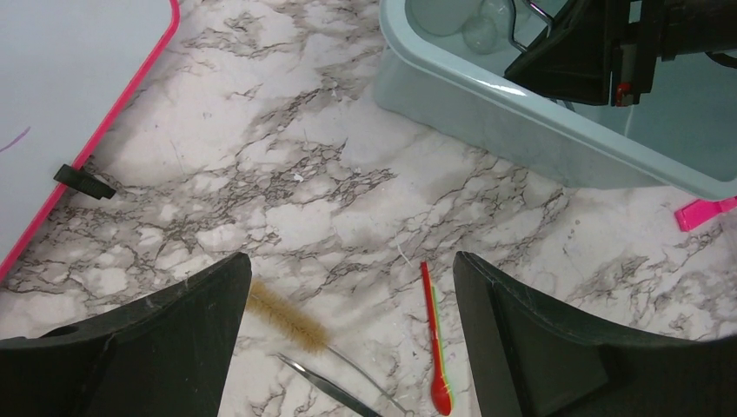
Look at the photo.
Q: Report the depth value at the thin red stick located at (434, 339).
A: roughly 35.7 centimetres
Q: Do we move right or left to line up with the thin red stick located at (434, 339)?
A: right
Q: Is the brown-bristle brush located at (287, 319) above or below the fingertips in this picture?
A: below
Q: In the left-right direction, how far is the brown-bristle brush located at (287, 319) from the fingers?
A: 6.7 centimetres left
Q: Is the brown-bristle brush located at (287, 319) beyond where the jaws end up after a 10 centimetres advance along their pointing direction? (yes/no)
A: no
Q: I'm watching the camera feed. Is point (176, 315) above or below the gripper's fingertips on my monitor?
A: below
